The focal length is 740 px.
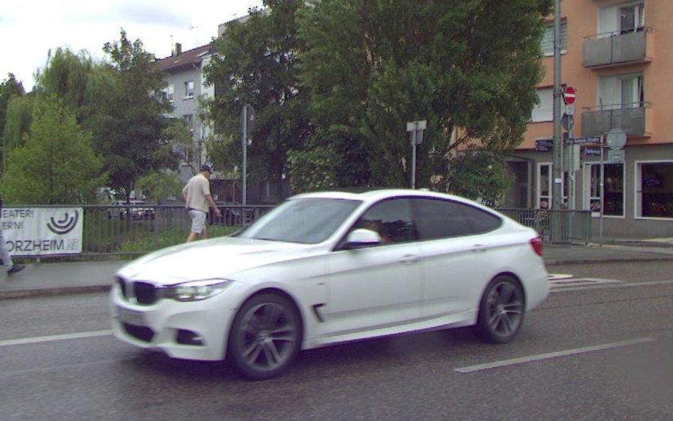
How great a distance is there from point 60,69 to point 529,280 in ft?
159

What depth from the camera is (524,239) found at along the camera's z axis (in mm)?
8145

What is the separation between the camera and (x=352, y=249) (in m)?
6.67

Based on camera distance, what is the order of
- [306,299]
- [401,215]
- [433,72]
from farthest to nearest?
[433,72] → [401,215] → [306,299]

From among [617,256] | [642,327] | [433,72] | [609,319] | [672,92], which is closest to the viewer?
[642,327]

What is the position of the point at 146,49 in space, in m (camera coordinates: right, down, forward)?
(-12.52, -10.15, 46.65)

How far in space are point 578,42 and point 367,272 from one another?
1176 inches

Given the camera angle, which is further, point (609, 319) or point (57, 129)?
point (57, 129)

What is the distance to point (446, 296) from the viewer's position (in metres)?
7.36

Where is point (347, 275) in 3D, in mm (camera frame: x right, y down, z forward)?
(74, 532, 6446)

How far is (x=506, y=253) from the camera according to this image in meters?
7.90

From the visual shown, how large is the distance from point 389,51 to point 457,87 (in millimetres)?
2655

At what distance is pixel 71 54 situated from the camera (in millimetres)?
49735

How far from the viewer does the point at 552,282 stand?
8387 millimetres

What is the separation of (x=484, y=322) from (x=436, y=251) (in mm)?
1583

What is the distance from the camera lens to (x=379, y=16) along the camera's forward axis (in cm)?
2444

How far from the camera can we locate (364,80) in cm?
2669

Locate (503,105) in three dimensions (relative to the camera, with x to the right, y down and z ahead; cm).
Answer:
(531, -333, 2521)

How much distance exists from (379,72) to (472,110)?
3.24 metres

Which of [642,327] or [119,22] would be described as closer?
[642,327]

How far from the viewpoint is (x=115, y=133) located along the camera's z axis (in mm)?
44033

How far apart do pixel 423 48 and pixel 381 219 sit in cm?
1912

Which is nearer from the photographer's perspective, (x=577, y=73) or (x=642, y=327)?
(x=642, y=327)
